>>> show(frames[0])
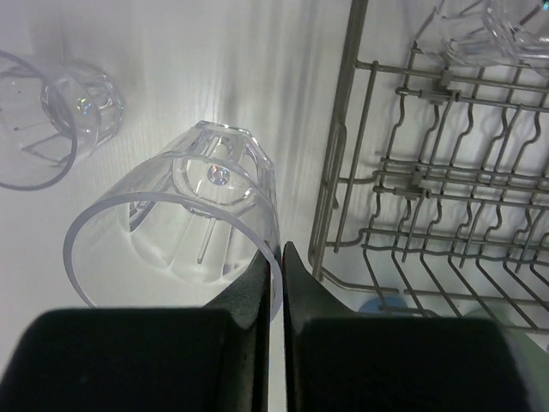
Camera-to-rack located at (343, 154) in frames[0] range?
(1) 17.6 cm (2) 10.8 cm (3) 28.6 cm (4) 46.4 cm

3

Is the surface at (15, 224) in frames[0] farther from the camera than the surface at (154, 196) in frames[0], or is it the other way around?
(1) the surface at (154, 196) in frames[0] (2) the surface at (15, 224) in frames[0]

2

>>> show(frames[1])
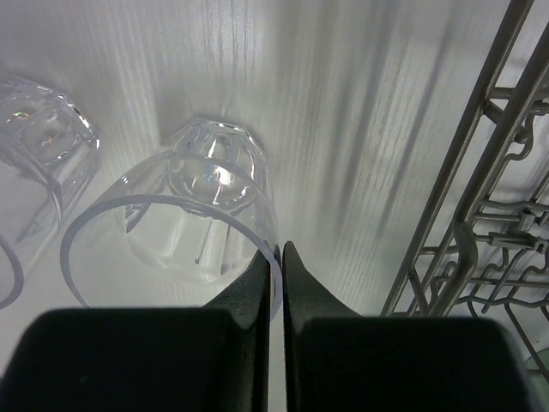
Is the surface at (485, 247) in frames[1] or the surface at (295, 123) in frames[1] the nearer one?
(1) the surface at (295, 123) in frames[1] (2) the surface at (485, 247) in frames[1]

1

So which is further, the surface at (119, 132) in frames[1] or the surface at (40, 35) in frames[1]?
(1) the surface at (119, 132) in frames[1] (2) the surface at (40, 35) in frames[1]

1

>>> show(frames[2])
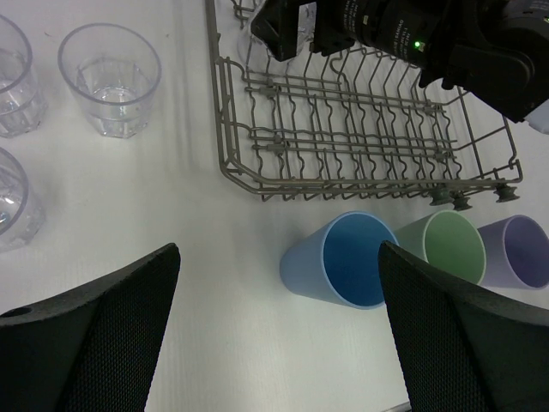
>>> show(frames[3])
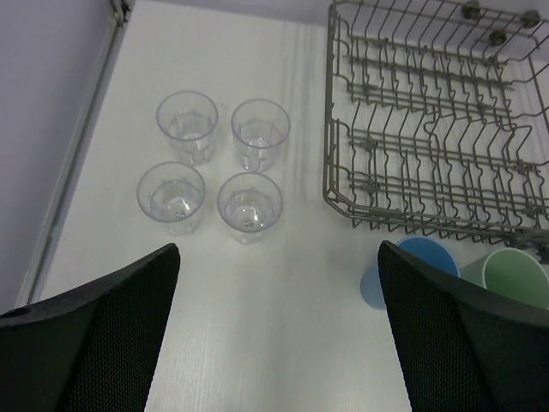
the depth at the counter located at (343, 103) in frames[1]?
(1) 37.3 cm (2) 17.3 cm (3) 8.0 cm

2

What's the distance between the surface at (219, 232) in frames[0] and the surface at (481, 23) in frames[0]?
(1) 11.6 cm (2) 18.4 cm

2

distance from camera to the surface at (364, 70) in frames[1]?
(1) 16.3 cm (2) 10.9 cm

1

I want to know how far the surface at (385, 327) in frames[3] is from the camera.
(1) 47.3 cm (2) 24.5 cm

1

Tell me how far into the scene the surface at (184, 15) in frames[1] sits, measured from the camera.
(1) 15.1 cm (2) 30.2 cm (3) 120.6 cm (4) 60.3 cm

1

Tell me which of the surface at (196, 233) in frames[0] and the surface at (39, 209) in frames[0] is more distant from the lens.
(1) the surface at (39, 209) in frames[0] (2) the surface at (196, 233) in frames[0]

1

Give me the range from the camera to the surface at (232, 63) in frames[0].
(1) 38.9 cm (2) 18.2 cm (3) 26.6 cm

3

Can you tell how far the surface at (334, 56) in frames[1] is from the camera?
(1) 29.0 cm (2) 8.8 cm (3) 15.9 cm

3

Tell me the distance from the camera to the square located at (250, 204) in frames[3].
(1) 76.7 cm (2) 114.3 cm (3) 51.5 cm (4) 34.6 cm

3

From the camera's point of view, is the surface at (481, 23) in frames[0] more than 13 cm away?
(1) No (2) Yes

2

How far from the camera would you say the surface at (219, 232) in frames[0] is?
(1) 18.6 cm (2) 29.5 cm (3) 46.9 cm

1

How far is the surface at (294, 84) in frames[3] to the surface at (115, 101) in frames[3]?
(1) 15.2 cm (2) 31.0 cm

2

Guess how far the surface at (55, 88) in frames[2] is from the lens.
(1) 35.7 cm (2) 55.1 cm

1

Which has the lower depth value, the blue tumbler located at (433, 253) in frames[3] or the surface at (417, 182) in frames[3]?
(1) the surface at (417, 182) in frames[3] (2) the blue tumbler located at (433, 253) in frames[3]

2

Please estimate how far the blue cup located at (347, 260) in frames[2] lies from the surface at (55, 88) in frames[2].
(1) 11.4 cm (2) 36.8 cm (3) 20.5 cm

2

